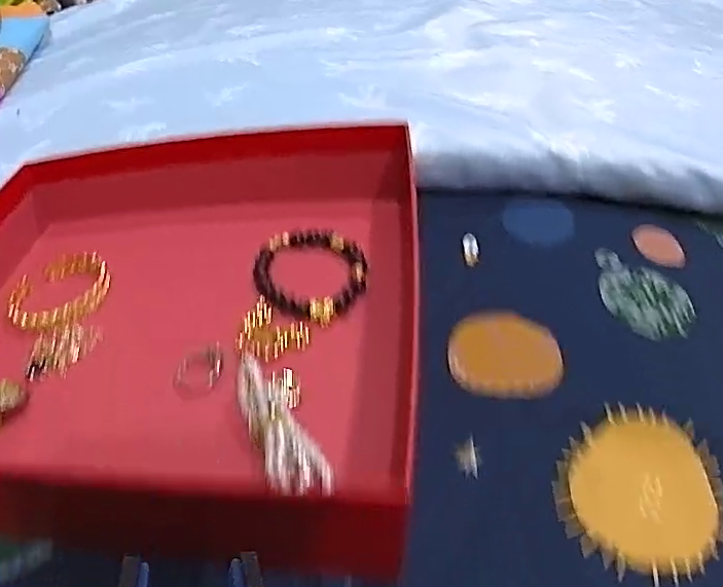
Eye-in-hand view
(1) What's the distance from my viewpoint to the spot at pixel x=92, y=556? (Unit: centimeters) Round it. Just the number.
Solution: 19
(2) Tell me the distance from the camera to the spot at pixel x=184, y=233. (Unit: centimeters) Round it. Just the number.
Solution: 36
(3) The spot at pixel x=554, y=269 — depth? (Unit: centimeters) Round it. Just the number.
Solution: 32
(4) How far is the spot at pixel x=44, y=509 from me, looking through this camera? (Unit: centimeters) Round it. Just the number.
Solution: 18
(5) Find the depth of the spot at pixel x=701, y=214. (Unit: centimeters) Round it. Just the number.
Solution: 36
